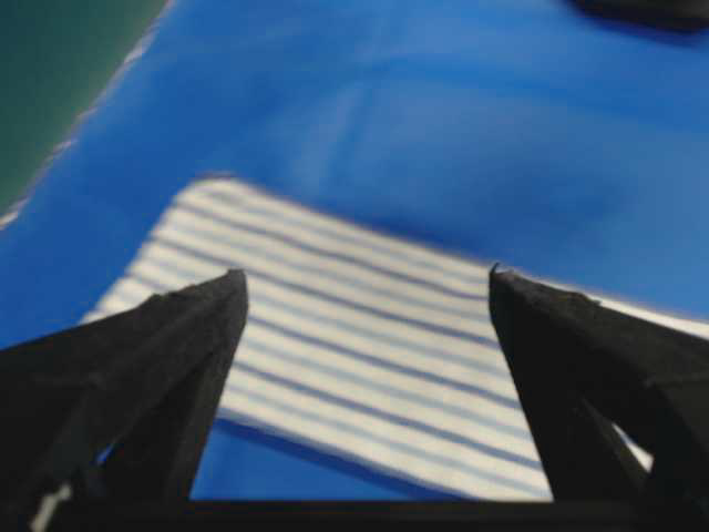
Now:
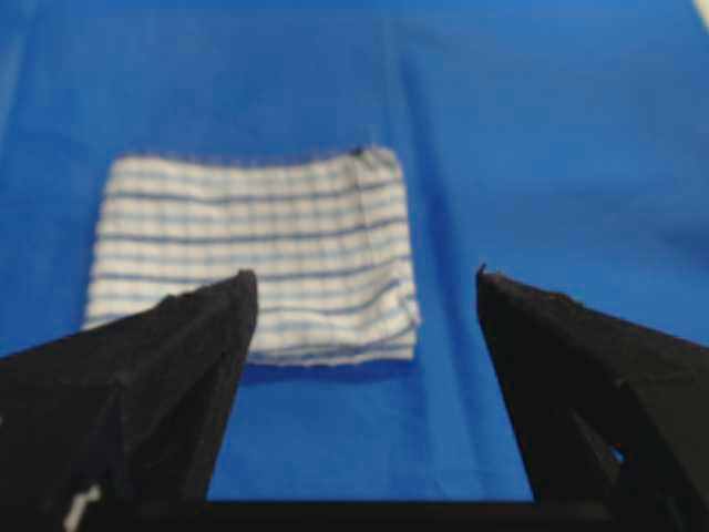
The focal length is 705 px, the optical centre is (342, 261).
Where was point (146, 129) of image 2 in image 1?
[483, 215]
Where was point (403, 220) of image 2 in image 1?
out of view
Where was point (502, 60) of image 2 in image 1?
out of view
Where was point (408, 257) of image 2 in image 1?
out of view
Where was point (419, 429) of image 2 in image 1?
out of view
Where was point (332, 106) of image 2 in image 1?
[703, 247]
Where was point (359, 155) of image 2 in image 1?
out of view
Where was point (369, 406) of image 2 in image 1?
out of view
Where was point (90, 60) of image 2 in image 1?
[432, 123]
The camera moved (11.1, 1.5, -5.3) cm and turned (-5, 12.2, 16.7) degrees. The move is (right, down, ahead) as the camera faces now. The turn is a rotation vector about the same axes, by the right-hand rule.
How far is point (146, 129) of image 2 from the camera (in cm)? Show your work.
Same point in image 1: (483, 215)
Lens distortion: small
With the camera's turn undone = (483, 215) rotated by (5, -12.2, -16.7) degrees = (306, 138)
Disparity in x = 306 − 146 = 160 px
Pixels from centre = 306 − 342 = -36 px
Depth = (focal length × move right − pixels from centre × move ahead) / disparity = (705 × 11.1 − (-36) × (-5.3)) / 160 = (7825.5 − 190.8) / 160 = 7634.7 / 160 = 47.7 cm
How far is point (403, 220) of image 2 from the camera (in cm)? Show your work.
Same point in image 1: out of view, so can't triangulate
Estimated depth ≈ 42.9 cm
